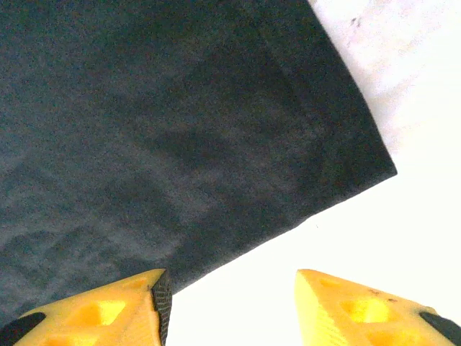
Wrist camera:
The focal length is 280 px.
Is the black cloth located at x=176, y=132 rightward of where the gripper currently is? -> No.
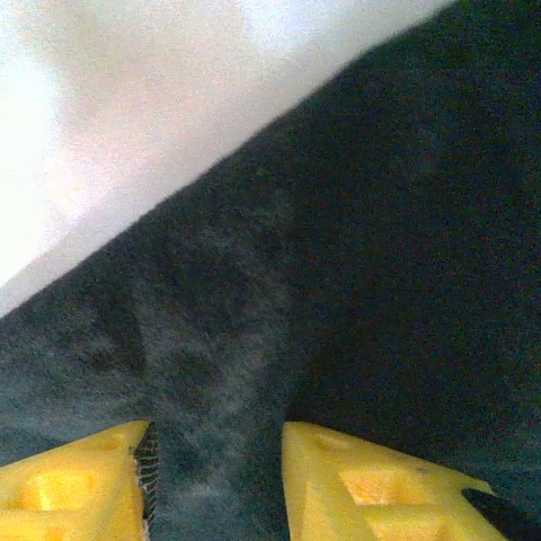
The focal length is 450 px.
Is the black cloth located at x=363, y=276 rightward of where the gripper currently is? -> Yes.
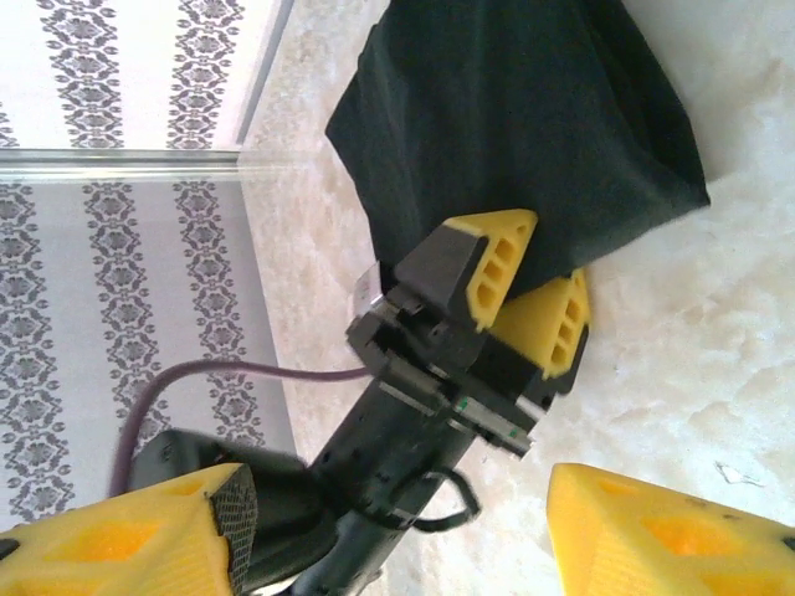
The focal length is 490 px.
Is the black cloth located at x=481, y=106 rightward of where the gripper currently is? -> Yes.
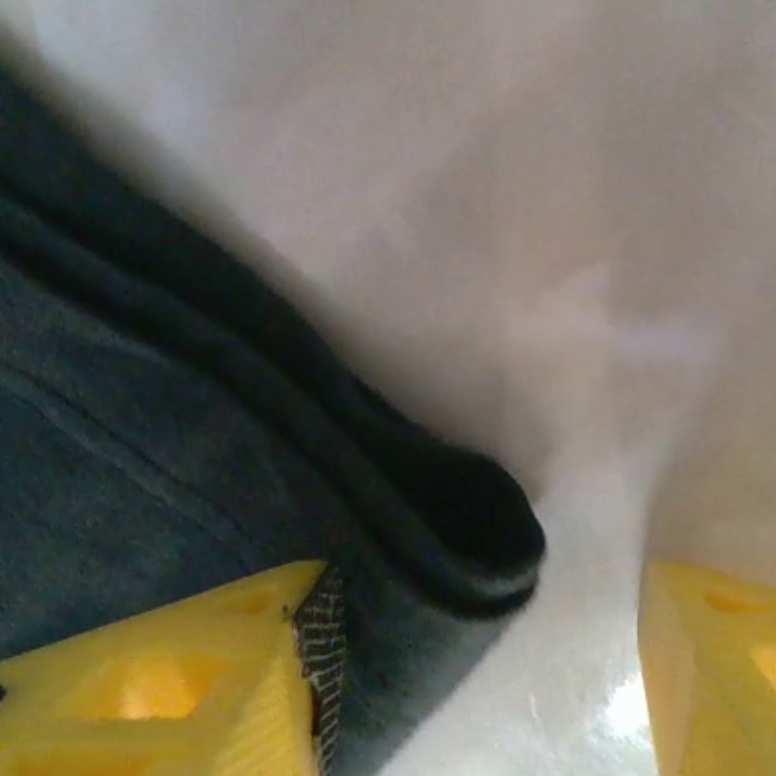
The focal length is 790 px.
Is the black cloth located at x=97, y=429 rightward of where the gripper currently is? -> No.
